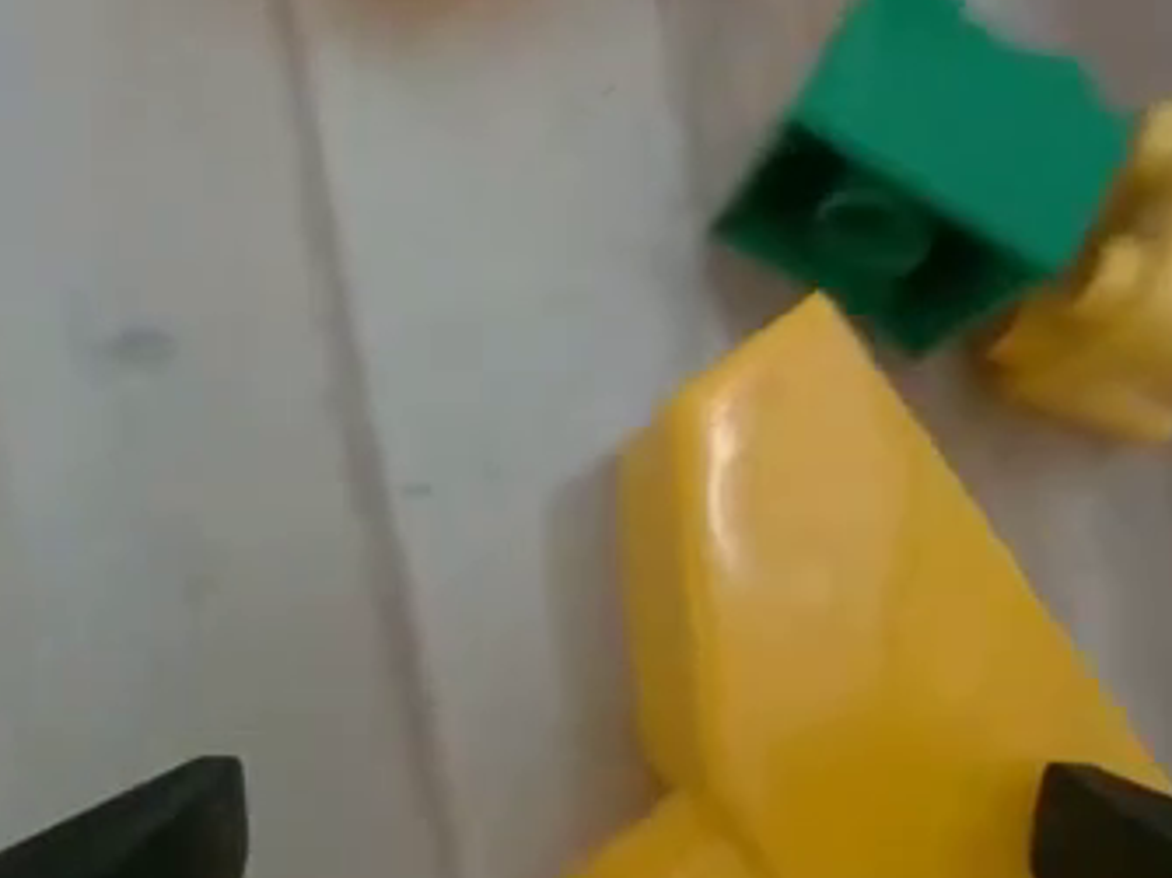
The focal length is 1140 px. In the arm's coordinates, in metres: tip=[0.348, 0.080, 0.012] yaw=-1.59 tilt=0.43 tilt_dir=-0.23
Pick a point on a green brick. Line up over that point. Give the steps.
Green brick: pixel (932, 183)
Where the gripper would land: (606, 781)
Error right in the image ≈ 0.027 m
Error up in the image ≈ 0.060 m
Image right, in the arm's axes = (cos(yaw), sin(yaw)) = (cos(-1.59), sin(-1.59)) = (-0.019, -1.000)
Image up, in the arm's axes = (-sin(yaw), cos(yaw)) = (1.000, -0.019)
Move = error right × image right + error up × image up = 0.027 × (-0.019, -1.000) + 0.060 × (1.000, -0.019) = (0.059, -0.028) m
Goal = tip + move = (0.348, 0.080) + (0.059, -0.028) = (0.407, 0.052) m
Distance to move = √(0.059² + (-0.028)²) = 0.065 m
Already lined up (within 0.02 m)? 0.065 ≥ 0.02, so no
